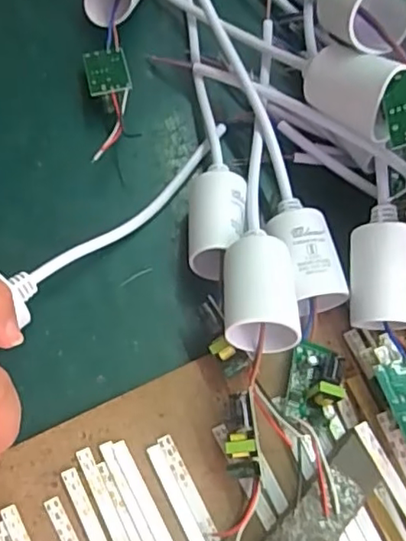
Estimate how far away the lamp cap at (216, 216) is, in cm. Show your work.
Edge pixels: (219, 166), (213, 281)
True size ≈ 5.3 cm
Apparent size = √((219 - 213)² + (281 - 166)²) = 115 px
Focal length ≈ 600 px
Depth = focal length · true size / apparent size = 600 · 5.3 / 115 = 27.7 cm
